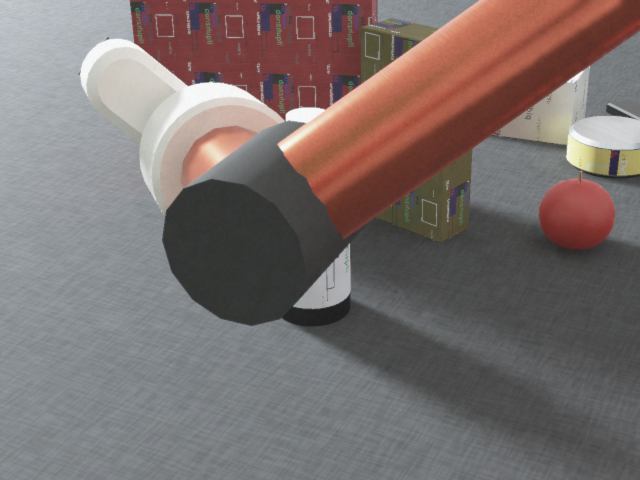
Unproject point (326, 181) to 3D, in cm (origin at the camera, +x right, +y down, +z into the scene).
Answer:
(0.2, -2.0, 35.2)

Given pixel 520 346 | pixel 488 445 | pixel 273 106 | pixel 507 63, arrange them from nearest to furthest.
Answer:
1. pixel 507 63
2. pixel 488 445
3. pixel 520 346
4. pixel 273 106

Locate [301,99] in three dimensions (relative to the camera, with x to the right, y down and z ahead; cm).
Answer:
(-1.6, -12.3, 89.0)

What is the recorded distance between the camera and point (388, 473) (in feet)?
1.935

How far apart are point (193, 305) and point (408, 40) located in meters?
0.266

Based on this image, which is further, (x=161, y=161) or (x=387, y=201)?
(x=161, y=161)

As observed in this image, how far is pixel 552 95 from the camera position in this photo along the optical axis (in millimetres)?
1023

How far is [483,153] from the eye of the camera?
1025 mm

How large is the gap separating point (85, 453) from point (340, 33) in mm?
422

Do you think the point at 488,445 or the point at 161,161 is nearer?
the point at 161,161

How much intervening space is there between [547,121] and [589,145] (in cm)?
9.0

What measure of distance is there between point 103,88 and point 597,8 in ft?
0.723

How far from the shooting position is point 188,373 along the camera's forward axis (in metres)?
0.686

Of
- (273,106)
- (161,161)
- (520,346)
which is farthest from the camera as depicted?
(273,106)

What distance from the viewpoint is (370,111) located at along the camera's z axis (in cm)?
35.3

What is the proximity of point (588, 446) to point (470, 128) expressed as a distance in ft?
1.044

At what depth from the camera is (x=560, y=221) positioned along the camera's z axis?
80.7 cm

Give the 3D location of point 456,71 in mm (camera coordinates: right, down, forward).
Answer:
(47, -58, 350)

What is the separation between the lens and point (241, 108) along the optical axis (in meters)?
0.430

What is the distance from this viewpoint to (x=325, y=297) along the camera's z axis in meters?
0.727

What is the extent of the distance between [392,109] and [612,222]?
510 millimetres

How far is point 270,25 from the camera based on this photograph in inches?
34.00

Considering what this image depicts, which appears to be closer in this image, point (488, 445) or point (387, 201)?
point (387, 201)
